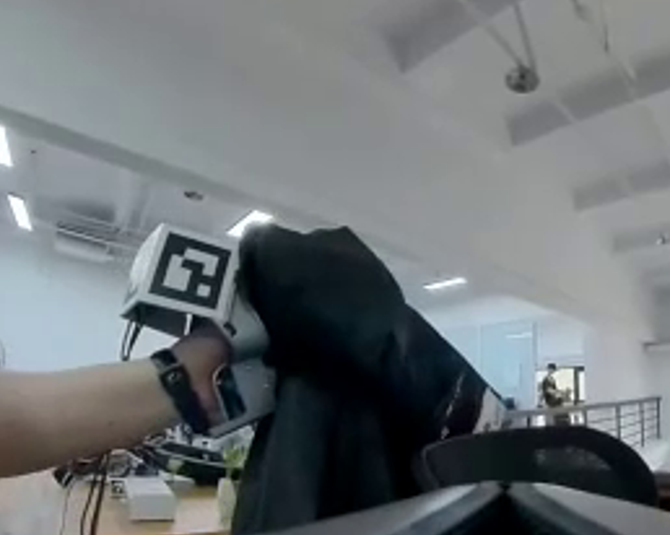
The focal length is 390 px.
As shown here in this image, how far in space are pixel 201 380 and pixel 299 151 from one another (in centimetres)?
232.7

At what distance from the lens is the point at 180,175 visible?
214.8cm

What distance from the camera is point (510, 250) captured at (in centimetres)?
350.7

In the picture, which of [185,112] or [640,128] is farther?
[640,128]

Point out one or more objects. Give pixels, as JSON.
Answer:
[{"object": "garment", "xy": [333, 362]}]

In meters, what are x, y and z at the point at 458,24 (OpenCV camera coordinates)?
(0.710, -1.692, 2.402)

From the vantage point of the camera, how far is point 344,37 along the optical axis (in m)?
2.68

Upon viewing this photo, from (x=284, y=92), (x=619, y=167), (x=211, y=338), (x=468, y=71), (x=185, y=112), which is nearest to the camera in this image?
(x=211, y=338)

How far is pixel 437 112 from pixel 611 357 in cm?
448.2

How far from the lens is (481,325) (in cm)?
627.3

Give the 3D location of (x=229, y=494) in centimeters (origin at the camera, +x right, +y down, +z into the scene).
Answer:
(-39.9, 73.7, 129.6)

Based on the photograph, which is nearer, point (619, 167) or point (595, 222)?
point (619, 167)

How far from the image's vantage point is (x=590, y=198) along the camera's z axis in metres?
4.01

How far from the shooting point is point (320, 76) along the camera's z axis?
2.66 m

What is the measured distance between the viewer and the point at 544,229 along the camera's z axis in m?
3.87

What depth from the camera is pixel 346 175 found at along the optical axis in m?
2.67

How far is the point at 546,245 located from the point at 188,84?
3605mm

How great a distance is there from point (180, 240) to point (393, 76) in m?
2.98
